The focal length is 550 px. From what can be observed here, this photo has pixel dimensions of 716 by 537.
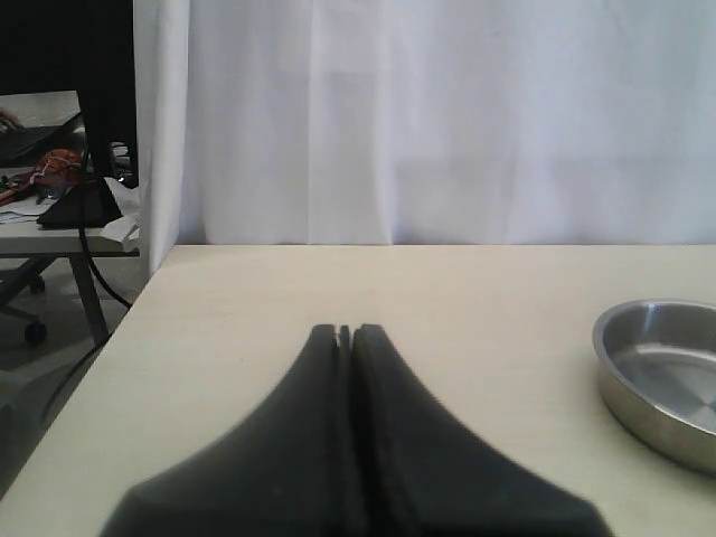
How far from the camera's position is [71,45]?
77.0cm

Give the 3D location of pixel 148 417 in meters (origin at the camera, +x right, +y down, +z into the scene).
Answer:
(-0.160, 0.134, 0.428)

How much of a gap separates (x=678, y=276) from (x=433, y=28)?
1.261 ft

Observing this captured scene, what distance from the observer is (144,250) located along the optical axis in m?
0.69

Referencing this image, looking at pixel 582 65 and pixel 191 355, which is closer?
pixel 191 355

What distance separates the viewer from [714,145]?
64.5cm

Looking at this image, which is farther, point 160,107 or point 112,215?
point 112,215

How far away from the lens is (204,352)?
1.650 ft

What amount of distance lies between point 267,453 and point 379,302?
0.51m

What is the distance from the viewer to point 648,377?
17.60 inches

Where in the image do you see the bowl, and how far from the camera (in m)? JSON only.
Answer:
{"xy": [627, 337], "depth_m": 0.461}

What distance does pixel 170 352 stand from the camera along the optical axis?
1.656 ft

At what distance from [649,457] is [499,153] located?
38.4cm

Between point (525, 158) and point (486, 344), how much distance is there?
0.27 meters

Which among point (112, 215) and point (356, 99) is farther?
point (112, 215)

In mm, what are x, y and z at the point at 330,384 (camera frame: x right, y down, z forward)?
(-4, 23, 92)

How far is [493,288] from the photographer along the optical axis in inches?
23.55

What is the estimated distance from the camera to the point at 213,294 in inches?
23.56
